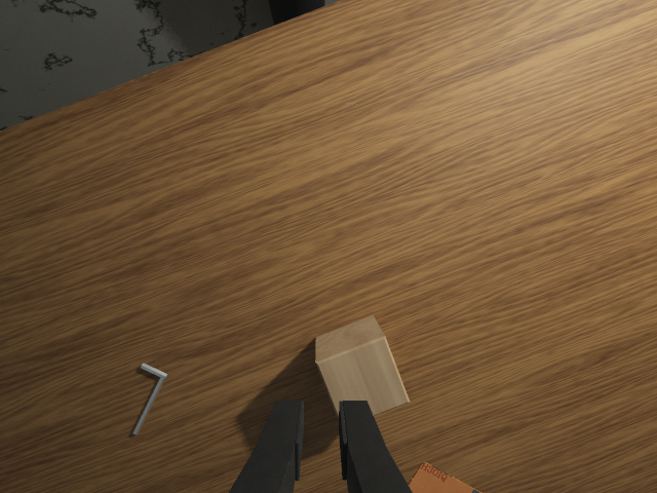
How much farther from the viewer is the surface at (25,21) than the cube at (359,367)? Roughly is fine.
10 inches.
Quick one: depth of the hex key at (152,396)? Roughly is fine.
8 inches.
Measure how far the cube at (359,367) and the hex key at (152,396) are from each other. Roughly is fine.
6 inches.
